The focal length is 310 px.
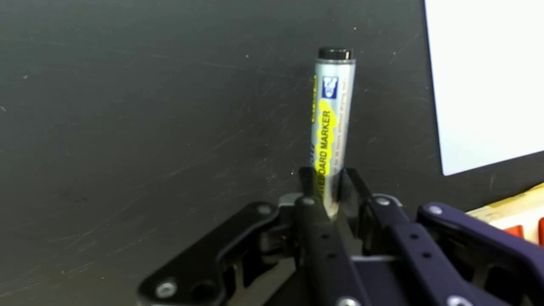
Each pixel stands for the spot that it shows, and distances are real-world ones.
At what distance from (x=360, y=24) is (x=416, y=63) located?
0.043 meters

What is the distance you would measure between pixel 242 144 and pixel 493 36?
166 millimetres

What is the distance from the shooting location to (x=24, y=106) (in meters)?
0.203

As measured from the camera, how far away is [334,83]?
0.473 ft

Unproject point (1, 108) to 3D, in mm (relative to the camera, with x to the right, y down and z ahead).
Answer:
(-178, -30, 204)

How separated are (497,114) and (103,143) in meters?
0.267

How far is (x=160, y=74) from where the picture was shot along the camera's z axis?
19.4 cm

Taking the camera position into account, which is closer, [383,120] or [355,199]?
[355,199]

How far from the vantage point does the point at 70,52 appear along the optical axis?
0.615 ft

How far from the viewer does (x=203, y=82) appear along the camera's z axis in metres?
0.196

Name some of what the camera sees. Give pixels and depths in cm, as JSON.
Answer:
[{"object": "marker", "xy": [333, 114], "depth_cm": 15.0}]

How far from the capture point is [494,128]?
0.693ft

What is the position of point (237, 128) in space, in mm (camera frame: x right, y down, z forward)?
(-25, -18, 211)

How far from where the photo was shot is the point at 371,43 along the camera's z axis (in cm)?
18.6

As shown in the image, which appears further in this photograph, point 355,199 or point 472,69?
point 472,69

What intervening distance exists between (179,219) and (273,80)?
13.4 cm

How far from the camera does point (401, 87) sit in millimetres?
199

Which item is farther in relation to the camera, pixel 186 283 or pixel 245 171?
pixel 245 171
